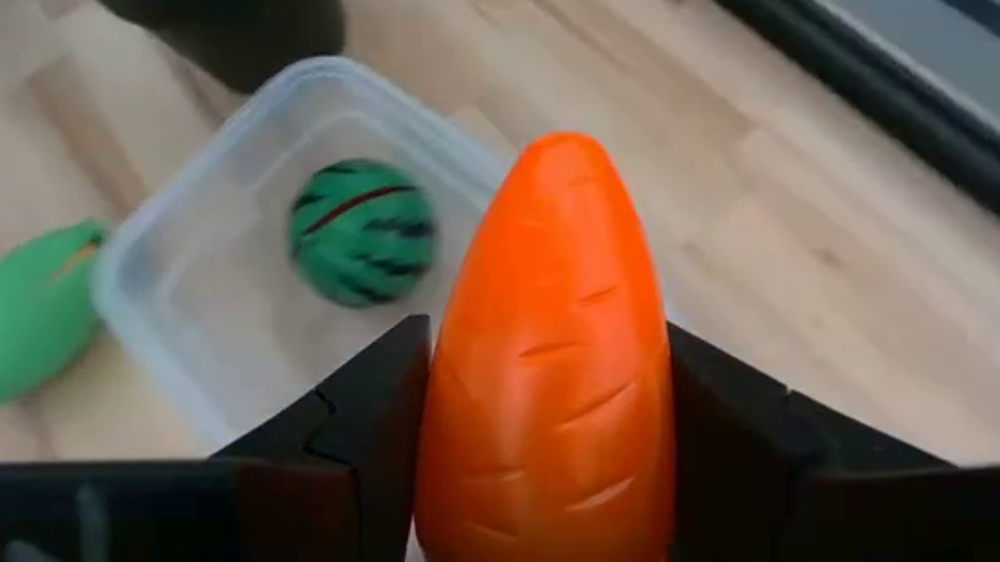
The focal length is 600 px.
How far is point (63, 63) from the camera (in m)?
0.353
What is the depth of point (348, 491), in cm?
5.7
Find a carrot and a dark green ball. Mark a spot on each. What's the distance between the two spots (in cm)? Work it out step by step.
Carrot: pixel (548, 443), depth ~ 7.4 cm
Dark green ball: pixel (361, 213), depth ~ 22.1 cm
Difference in the image plane ~ 6.4 cm
Depth difference = 22.1 - 7.4 = 14.7 cm
Straight-line distance = sqrt(difference in the image plane**2 + depth difference**2) = sqrt(6.4**2 + 14.7**2) = 16.0 cm
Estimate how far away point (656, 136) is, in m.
0.290
